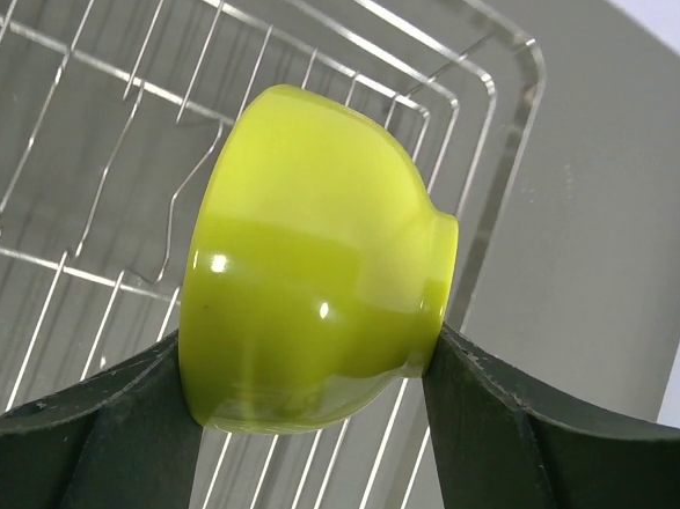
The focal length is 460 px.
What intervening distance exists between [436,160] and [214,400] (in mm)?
284

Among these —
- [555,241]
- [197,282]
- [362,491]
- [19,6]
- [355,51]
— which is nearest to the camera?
[197,282]

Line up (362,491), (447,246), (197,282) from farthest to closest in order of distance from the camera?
(362,491) → (447,246) → (197,282)

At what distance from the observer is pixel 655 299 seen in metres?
0.453

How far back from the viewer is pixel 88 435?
65 mm

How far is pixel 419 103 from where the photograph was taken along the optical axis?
0.338 m

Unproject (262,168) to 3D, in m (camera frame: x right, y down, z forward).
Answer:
(-0.017, -0.019, 0.101)

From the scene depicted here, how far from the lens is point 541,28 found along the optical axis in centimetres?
37.7

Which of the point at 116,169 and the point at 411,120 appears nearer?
the point at 116,169

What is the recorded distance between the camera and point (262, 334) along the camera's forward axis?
0.321 ft

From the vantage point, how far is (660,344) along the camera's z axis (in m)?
0.461

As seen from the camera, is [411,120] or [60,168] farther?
[411,120]

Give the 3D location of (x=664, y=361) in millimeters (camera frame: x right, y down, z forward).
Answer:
(331, 110, 465)

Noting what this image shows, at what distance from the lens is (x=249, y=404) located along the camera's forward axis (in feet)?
0.339

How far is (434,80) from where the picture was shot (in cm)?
34.2

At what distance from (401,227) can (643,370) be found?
18.20 inches

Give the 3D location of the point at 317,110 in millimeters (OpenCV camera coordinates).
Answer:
(-6, -36, 113)

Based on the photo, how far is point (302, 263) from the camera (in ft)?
0.328

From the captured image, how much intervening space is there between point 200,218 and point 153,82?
212mm

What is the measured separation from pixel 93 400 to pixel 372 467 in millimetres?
306

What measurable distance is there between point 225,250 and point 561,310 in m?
0.385

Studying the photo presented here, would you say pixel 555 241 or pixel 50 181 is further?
pixel 555 241

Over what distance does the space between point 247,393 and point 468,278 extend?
0.546 feet
